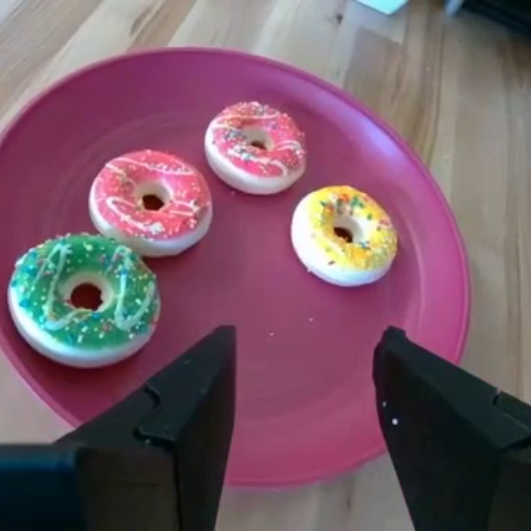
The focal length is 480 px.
> In the hand cam, gripper up or down to aim squarely at the red plate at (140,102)? Answer in JSON.
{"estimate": "up"}
> What depth would a depth sensor at the camera report for the mint-iced donut at (87,338)? Answer in m. Answer in JSON.
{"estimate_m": 0.155}
> Lateral offset direction of the red plate relative to the TCP: left or right? Answer in JSON.
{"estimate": "left"}
> Tell me the along-axis distance from the gripper's tips to the larger donut at (164,227). Answer in m. Answer in JSON.
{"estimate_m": 0.085}
> Give the vertical distance between the gripper's pointing direction and the larger donut at (164,227) in the hand-mounted camera view. Answer in m. Answer in JSON. Positive means up.
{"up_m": 0.007}
> Give the horizontal offset in the image from the fingertips to the mint-iced donut at (87,338). Answer in m. Answer in JSON. Use signs: + is left.
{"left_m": 0.070}
> Which way is the larger donut at (164,227) from the fingertips, left or right, and how far? Answer in m. Answer in JSON. Use signs: + is left.
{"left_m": 0.052}
